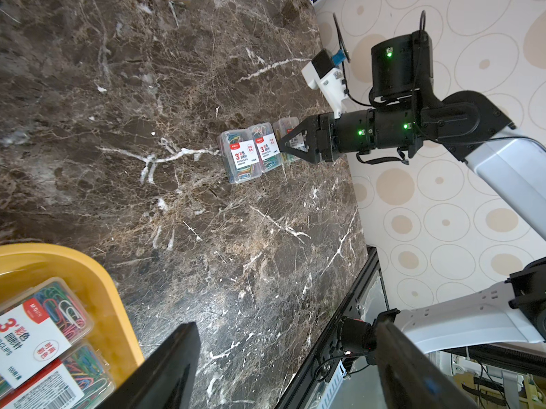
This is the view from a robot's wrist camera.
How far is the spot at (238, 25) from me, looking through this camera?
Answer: The spot at (238, 25) sits about 38.7 centimetres away.
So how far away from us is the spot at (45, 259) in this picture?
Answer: It's about 17.2 centimetres away.
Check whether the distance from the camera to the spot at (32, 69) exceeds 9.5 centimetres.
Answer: yes
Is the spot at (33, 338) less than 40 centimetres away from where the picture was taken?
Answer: yes
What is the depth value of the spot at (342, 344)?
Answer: About 49.8 centimetres.
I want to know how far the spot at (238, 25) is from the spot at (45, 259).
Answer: Looks like 39.6 centimetres.
